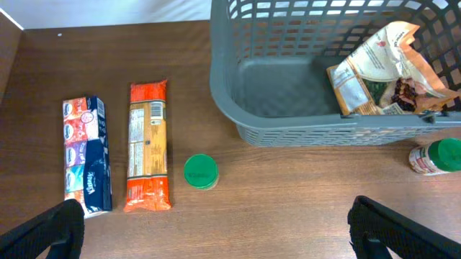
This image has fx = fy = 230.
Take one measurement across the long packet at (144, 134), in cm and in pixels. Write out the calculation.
Real size ≈ 29.6 cm
Edges: (143, 83), (147, 209)
Apparent size = √((147 - 143)² + (209 - 83)²) = 126 px
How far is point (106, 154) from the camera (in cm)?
53.0
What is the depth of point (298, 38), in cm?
52.3
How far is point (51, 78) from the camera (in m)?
0.615
